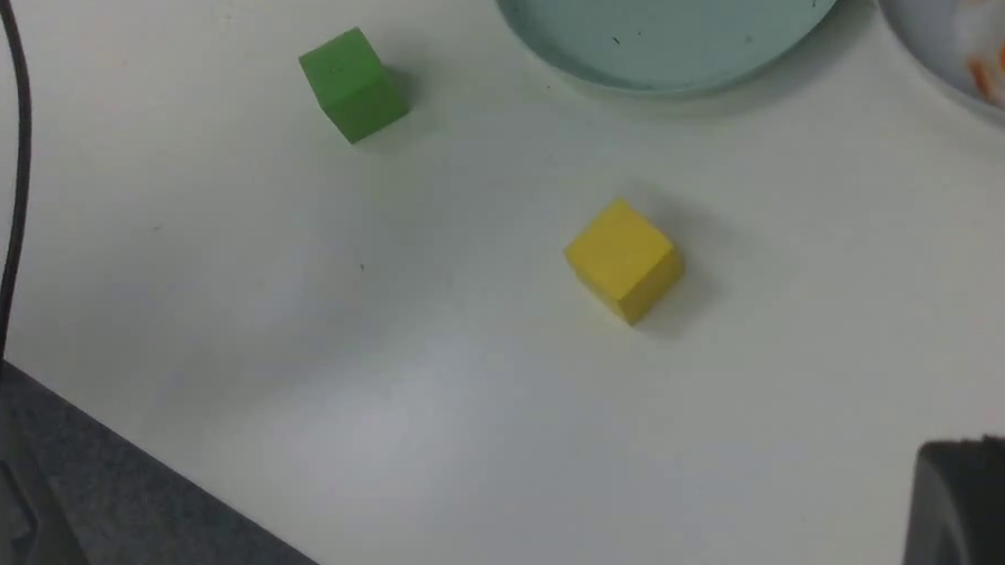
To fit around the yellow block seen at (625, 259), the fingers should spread 4.5 centimeters.
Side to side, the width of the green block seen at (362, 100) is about 3.5 centimeters.
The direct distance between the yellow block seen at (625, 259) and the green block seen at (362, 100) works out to 16.1 centimeters.
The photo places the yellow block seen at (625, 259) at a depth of 42.9 centimeters.
